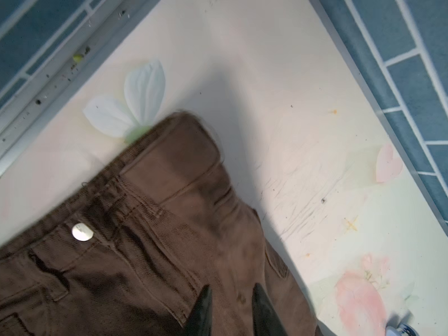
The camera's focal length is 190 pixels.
1. In this picture, how far from the camera is pixel x=354, y=115?
Options: 0.243m | 0.137m
0.243m
2. Calculate the distance from pixel x=99, y=214 to pixel x=62, y=242.
Options: 0.039m | 0.021m
0.039m
3. From the camera, how far is pixel x=171, y=100?
Options: 0.092m | 0.197m
0.197m
4. need distance pixel x=401, y=16 to pixel x=249, y=293
Options: 0.312m | 0.173m
0.312m
5. distance from pixel x=354, y=115 to pixel x=174, y=20?
Options: 0.233m | 0.334m
0.233m
